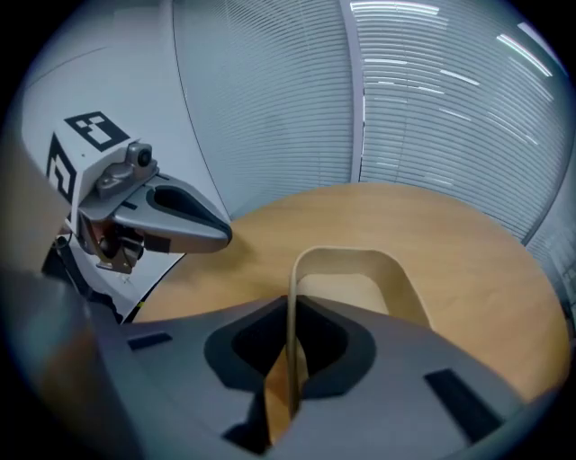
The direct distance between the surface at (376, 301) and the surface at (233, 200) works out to 109 cm.
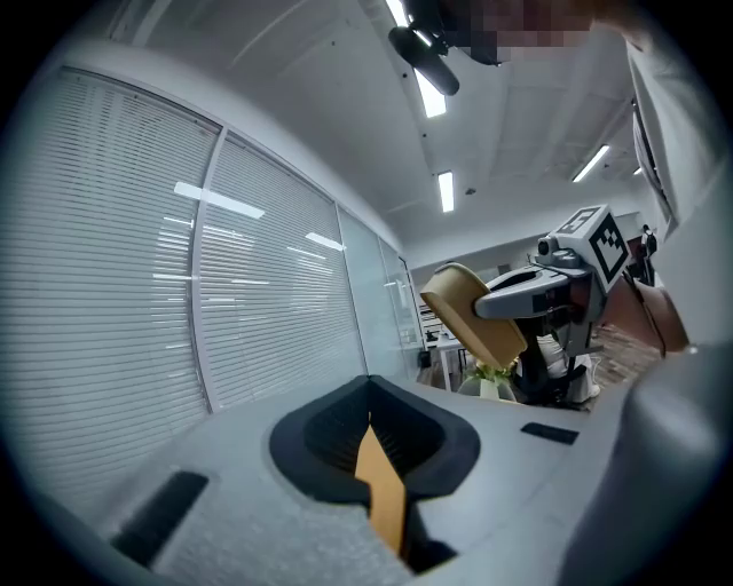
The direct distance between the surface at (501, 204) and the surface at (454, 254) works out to 174 cm.
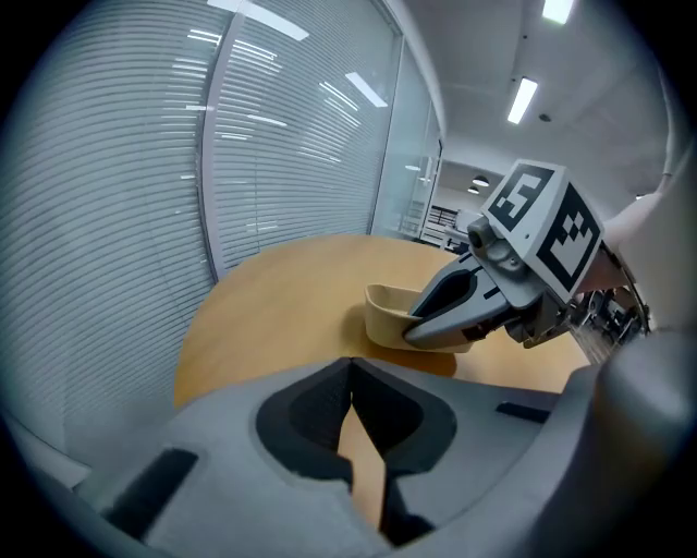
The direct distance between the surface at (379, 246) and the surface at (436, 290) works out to 52 cm.
